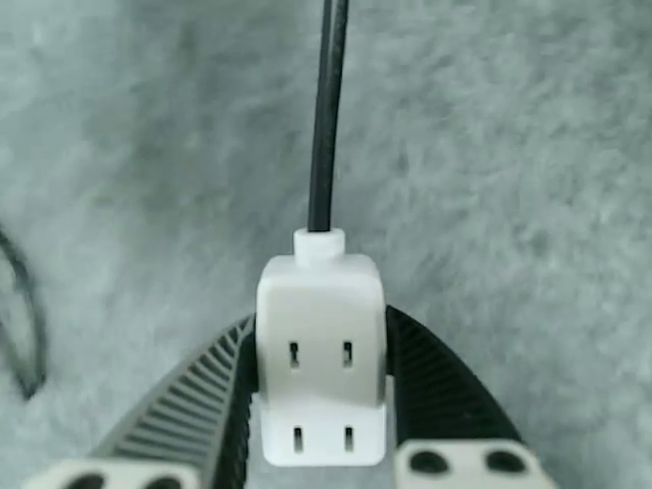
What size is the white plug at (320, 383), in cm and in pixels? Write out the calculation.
Real size: about 5.8 cm
Endpoints: (320, 232), (320, 466)
Apparent size = 466 - 232 = 234 px
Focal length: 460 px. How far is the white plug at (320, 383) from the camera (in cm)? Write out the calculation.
Depth = focal length * real size / apparent size = 460 * 5.8 / 234 = 11.4 cm
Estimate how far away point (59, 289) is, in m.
0.174
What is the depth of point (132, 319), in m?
0.174
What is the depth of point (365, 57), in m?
0.142
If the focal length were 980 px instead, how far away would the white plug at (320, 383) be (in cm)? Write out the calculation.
Depth = focal length * real size / apparent size = 980 * 5.8 / 234 = 24.3 cm
